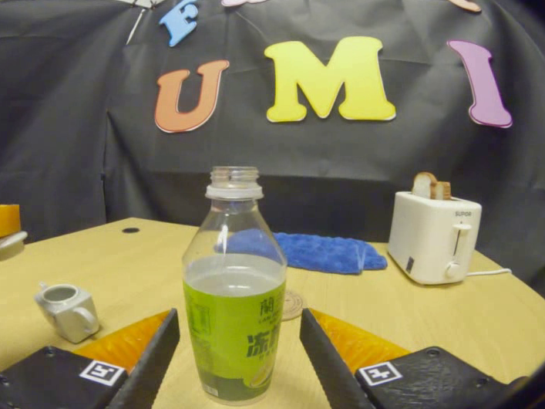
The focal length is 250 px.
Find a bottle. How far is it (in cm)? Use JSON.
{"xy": [232, 258], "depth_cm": 12.1}
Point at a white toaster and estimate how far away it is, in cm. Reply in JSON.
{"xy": [435, 223], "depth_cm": 31.6}
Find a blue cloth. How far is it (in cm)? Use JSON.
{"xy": [342, 255], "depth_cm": 47.8}
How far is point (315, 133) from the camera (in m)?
0.624
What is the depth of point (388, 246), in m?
0.522
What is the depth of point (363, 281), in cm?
39.3
